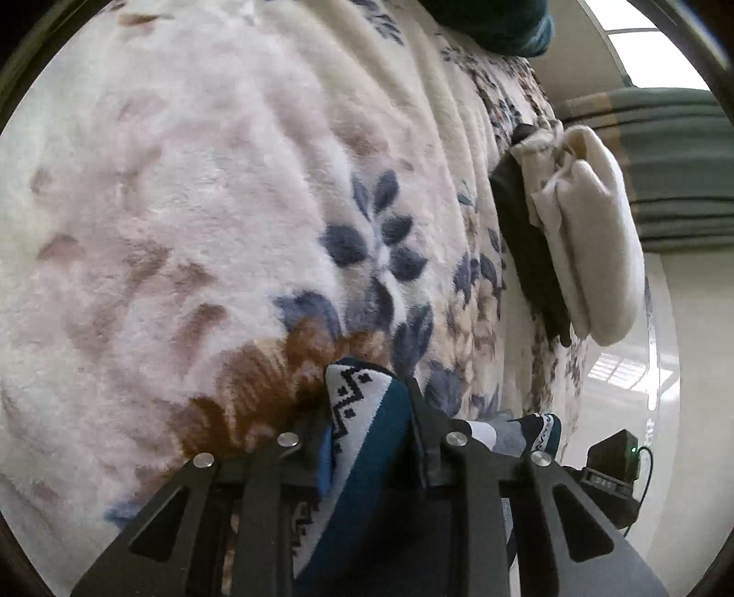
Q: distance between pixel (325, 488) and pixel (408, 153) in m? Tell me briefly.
Approximately 0.180 m.
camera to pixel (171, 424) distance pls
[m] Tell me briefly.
Approximately 0.070 m.
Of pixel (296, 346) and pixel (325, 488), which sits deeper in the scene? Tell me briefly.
Pixel (296, 346).
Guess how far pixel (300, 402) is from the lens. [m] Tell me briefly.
Close to 0.107 m.
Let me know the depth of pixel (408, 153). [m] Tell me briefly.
Its depth is about 0.158 m.
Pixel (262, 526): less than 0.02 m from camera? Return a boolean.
False
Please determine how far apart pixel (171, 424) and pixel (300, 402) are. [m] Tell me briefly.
Around 0.053 m, point to point.
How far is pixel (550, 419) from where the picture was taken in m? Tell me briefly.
It's 0.270 m away.
